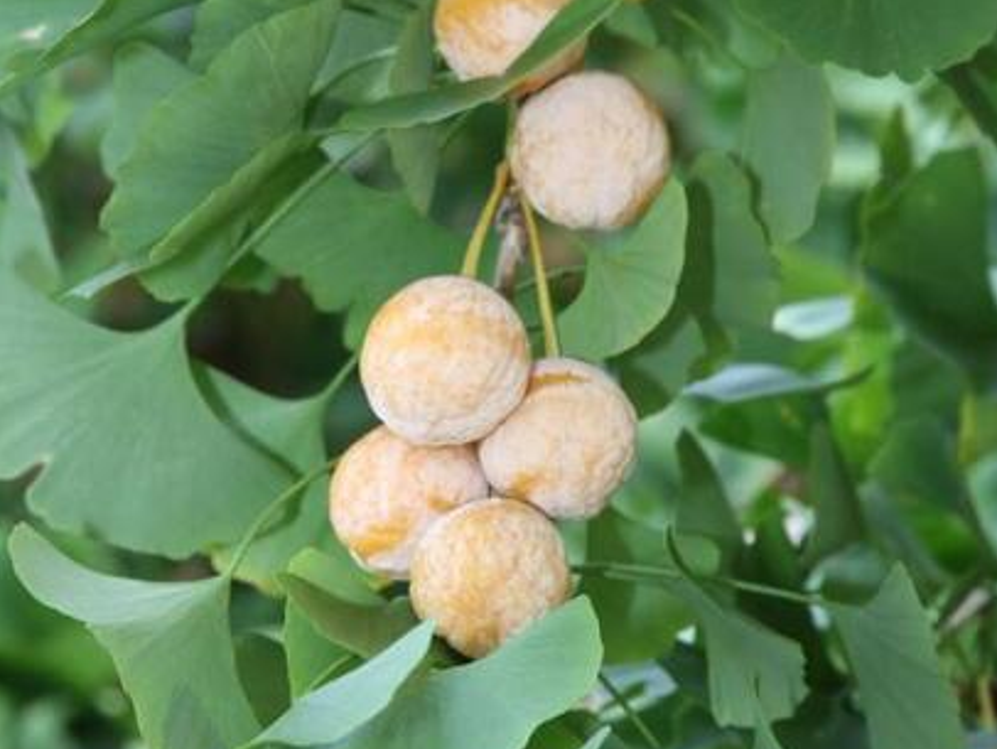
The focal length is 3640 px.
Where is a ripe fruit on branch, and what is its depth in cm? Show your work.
Location: (445, 359)
Endpoints: (384, 421), (504, 300)
Span in pixels = √((504 - 384)² + (421 - 300)²) = 170 px
Physical span ≈ 2.4 cm
Depth = focal length × physical span / span in pixels = 3640 × 2.4 / 170 = 51.4 cm
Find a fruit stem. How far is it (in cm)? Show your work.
Location: (541, 281)
Endpoints: (516, 187), (556, 357)
Span in pixels = √((556 - 516)² + (357 - 187)²) = 175 px
Physical span ≈ 2.6 cm
Depth = focal length × physical span / span in pixels = 3640 × 2.6 / 175 = 54.1 cm
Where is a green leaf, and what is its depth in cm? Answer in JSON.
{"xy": [96, 421], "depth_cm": 58.5}
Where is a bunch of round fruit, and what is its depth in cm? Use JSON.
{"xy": [462, 332], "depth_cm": 51.0}
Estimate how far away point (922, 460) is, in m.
0.69
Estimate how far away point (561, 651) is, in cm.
47.8
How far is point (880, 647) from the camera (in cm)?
57.6
